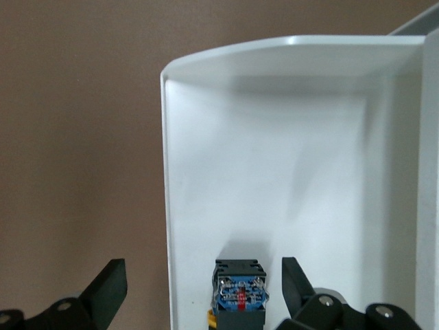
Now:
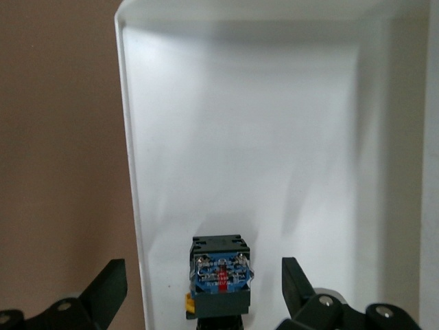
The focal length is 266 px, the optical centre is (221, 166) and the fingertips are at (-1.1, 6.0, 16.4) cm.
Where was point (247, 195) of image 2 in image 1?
[265, 224]
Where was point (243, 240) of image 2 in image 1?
[260, 265]
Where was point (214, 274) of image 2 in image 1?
[234, 295]
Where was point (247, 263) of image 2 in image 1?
[264, 286]
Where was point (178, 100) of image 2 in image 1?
[208, 141]
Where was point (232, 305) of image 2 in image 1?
[250, 323]
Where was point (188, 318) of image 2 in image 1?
out of view
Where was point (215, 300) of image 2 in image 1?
[235, 317]
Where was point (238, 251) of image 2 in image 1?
[256, 276]
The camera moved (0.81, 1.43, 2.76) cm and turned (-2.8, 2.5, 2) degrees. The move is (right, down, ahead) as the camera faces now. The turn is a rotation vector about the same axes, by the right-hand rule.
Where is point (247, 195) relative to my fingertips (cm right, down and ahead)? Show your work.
Same point in image 1: (265, 224)
Lens distortion: small
With the camera's turn undone = (265, 224) rotated by (2.8, -2.5, -2) degrees = (255, 209)
Shift in y = 209 - 195 = 14 px
Pixels from centre = 209 - 166 = 43 px
Depth = (focal length × move down - pixels from centre × move ahead) / shift = (266 × 1.43 - 43 × 2.76) / 14 = (380.38 - 118.68) / 14 = 261.7 / 14 = 18.7 cm
Right of the camera = (x - centre x) × depth / focal length = (247 - 221) × 18.7 / 266 = 1.8 cm
Down from the camera = (y - centre y) × depth / focal length = (195 - 166) × 18.7 / 266 = 2.0 cm
From the fingertips = (right, down, depth) - fingertips = (1.8, 2.0, 18.7) - (-1.1, 6.0, 16.4) = (2.9, -4.0, 2.3) cm
Between the fingers? no
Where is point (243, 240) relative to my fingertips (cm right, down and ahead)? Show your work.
Same point in image 1: (260, 265)
Lens distortion: small
With the camera's turn undone = (260, 265) rotated by (2.8, -2.5, -2) degrees = (251, 249)
Shift in y = 249 - 240 = 9 px, too small to triangulate
Depth by eye ≈ 17.2 cm
Right of the camera = (x - centre x) × depth / focal length = (243 - 221) × 17.2 / 266 = 1.4 cm
Down from the camera = (y - centre y) × depth / focal length = (240 - 166) × 17.2 / 266 = 4.8 cm
From the fingertips = (right, down, depth) - fingertips = (1.4, 4.8, 17.2) - (-1.1, 6.0, 16.4) = (2.5, -1.2, 0.8) cm
Between the fingers? maybe
